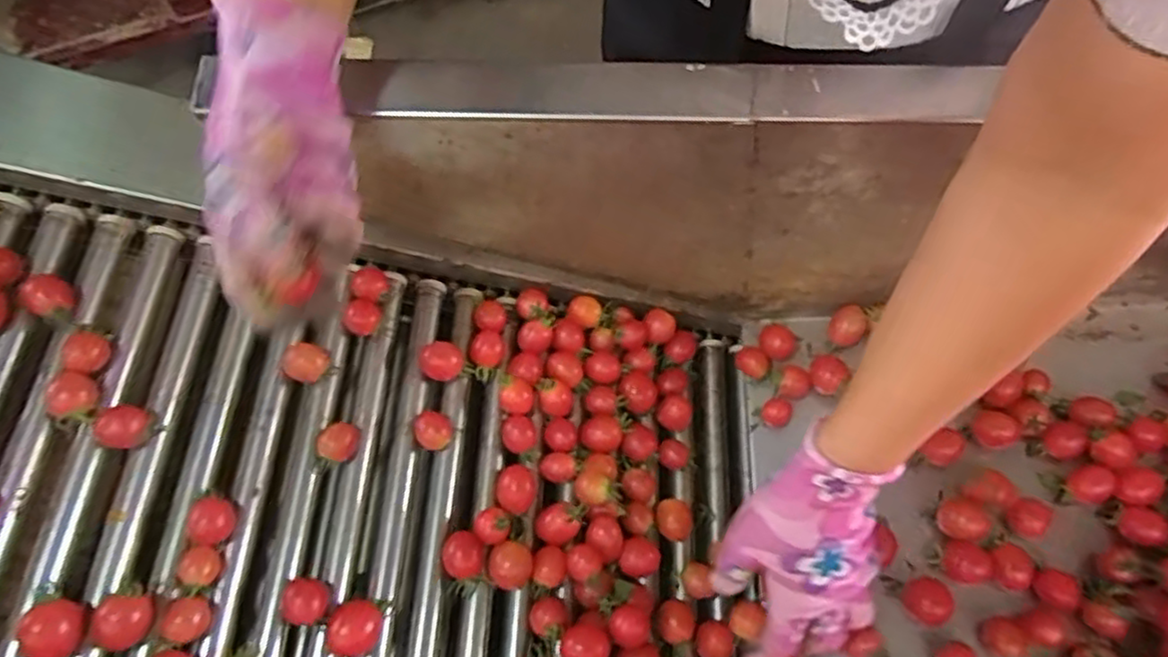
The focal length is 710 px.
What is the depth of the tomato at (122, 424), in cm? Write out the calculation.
Edge pixels: (90, 426), (154, 426)
Real span ≈ 4.0 cm
Span in the image = 154 - 90 = 64 px
Distance = focal length × real span / span in the image = 710 × 4.0 / 64 = 44.4 cm
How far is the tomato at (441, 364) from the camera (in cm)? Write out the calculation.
Edge pixels: (418, 361), (465, 361)
Real span ≈ 3.5 cm
Span in the image = 465 - 418 = 47 px
Distance = focal length × real span / span in the image = 710 × 3.5 / 47 = 52.9 cm
